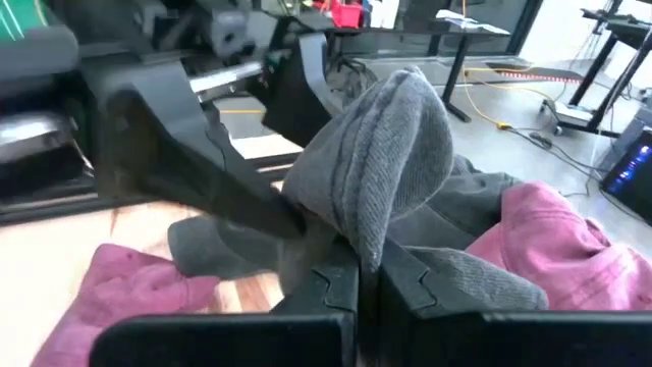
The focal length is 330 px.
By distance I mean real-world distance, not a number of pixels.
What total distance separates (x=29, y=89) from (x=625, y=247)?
406mm

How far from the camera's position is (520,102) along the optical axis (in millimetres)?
3657

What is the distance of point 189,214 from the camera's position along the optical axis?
0.61 meters

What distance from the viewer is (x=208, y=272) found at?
503 mm

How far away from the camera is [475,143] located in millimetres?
2833

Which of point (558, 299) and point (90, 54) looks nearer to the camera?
point (90, 54)

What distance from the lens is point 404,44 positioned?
434.8cm

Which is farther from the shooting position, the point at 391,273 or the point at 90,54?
the point at 90,54

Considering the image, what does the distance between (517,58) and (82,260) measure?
18.929ft

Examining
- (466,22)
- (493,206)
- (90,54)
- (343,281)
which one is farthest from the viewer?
(466,22)

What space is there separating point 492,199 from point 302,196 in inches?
12.33

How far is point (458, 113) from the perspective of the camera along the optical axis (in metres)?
3.23

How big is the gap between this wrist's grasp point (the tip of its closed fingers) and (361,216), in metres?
0.02

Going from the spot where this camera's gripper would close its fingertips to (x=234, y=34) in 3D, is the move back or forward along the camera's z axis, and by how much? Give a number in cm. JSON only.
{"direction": "forward", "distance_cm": 4.7}

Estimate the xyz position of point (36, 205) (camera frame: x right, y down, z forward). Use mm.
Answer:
(-511, 37, 564)

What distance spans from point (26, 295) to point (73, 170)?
0.48 metres

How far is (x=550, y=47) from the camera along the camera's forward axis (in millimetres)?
4448

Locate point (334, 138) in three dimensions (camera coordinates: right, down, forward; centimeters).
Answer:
(0.1, -1.5, 10.8)

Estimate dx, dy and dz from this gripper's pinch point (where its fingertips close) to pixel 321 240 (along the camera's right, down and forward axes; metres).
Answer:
(-0.014, 0.002, 0.009)

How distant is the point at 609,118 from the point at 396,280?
3.87m

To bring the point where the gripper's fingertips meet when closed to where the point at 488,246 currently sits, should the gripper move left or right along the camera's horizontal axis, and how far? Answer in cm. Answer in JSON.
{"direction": "right", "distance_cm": 14.2}

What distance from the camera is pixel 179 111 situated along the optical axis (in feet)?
0.37

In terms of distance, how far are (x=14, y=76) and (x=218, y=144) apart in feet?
0.18

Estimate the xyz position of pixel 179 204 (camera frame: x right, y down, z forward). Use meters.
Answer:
(-0.063, 0.008, 0.136)

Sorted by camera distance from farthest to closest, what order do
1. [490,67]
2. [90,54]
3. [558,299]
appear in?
[490,67], [558,299], [90,54]

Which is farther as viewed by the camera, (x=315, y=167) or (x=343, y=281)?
(x=315, y=167)

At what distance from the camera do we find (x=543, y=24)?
4505 mm
